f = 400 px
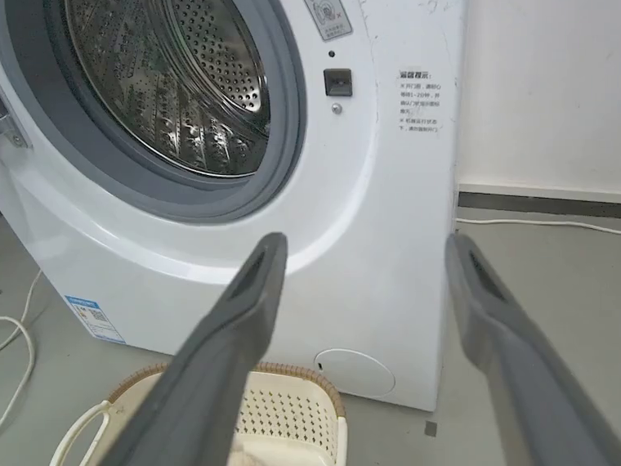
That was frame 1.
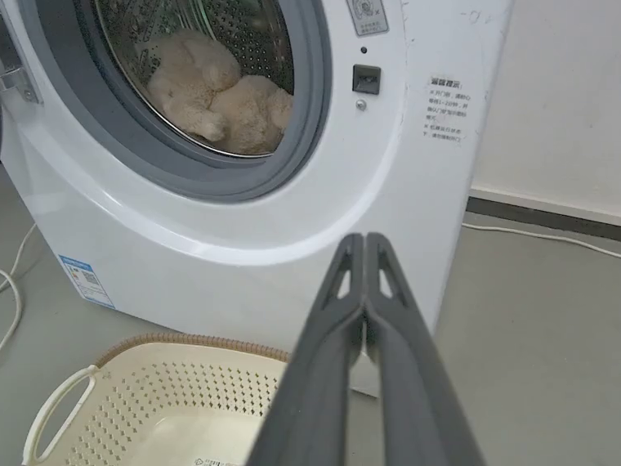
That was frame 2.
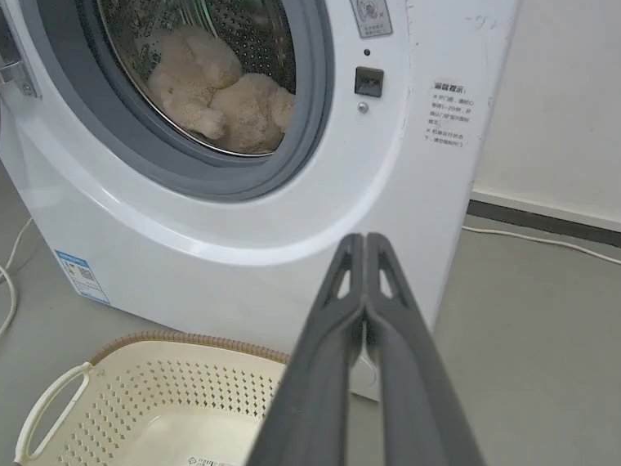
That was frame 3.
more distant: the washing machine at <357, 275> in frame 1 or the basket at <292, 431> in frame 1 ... The basket
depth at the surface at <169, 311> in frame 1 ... 24 inches
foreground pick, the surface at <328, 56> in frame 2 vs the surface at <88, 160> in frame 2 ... The surface at <328, 56> in frame 2
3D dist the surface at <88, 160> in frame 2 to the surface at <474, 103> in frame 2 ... 19 inches
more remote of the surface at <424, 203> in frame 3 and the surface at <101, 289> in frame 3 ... The surface at <101, 289> in frame 3
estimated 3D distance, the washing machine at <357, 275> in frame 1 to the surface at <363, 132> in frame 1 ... 6 inches
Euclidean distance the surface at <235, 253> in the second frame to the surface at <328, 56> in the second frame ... 11 inches
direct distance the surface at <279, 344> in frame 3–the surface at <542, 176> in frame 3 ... 25 inches
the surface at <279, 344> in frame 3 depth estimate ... 23 inches
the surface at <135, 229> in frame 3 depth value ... 21 inches
